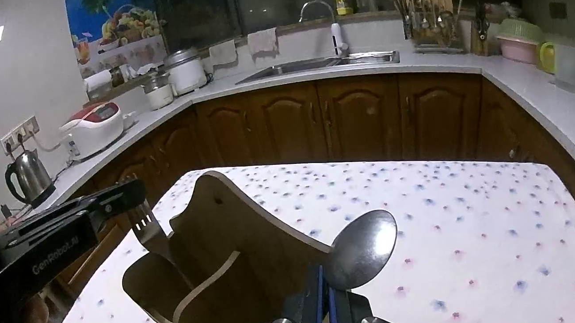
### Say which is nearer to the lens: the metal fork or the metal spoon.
The metal spoon.

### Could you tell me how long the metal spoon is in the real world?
Around 3.6 centimetres.

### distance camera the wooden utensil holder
Around 15.7 centimetres.

